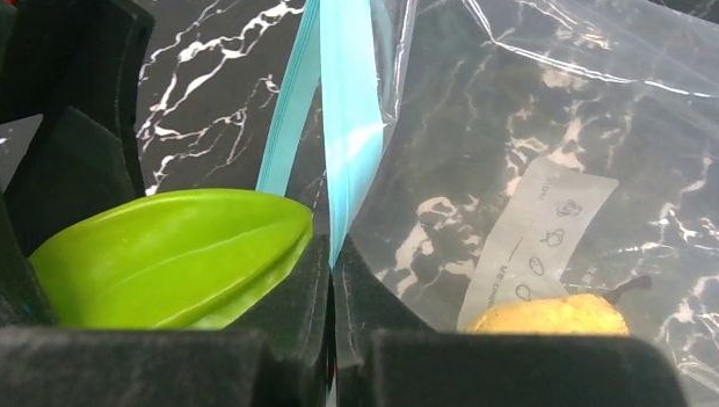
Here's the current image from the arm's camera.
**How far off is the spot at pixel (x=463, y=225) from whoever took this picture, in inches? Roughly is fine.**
12

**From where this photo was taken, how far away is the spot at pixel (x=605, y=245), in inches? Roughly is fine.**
11

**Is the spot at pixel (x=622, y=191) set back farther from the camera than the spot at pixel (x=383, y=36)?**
no

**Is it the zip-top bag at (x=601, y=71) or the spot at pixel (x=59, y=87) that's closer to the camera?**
spot at pixel (x=59, y=87)

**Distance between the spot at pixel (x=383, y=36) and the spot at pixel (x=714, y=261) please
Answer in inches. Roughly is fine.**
9

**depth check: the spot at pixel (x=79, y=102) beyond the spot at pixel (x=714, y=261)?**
no

